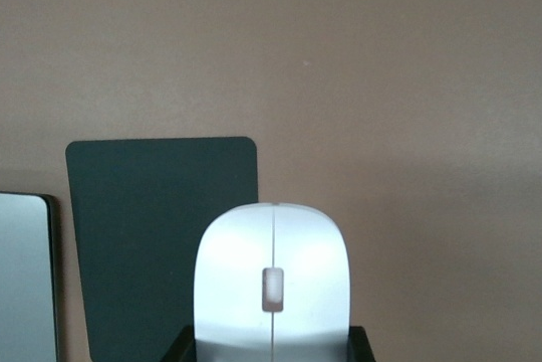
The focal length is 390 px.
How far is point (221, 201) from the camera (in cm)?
33.0
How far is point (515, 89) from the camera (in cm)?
31.2
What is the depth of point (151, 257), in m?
0.340
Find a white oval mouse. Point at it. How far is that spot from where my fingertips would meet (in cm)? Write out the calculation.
Where the fingertips would meet: at (272, 357), depth ≈ 16.4 cm
White oval mouse: at (272, 276), depth ≈ 13.5 cm
Ahead = object depth − fingertip depth = 13.5 − 16.4 = -2.9 cm
Right of the fingertips ≈ 0.2 cm
Down from the fingertips ≈ -4.0 cm
Straight-line distance = √(ahead² + right² + down²) = √((-2.9)² + 0.2² + (-4.0)²) = 4.9 cm
